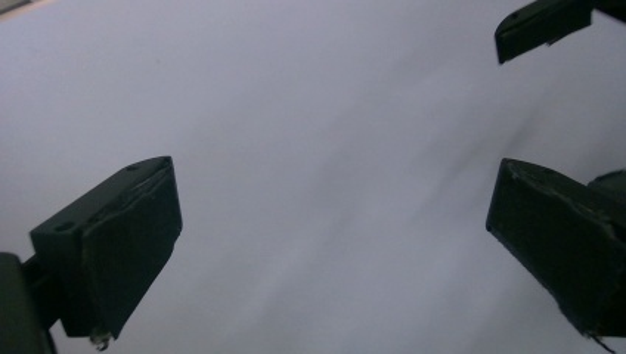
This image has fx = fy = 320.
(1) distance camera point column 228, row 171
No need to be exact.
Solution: About 22 cm
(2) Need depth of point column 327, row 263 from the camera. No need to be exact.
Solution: About 19 cm
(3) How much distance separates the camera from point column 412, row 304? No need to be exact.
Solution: About 19 cm
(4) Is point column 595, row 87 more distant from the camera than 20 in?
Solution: No
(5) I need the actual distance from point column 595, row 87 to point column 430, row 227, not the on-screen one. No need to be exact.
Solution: About 21 cm
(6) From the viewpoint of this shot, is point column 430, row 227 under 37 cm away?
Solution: Yes
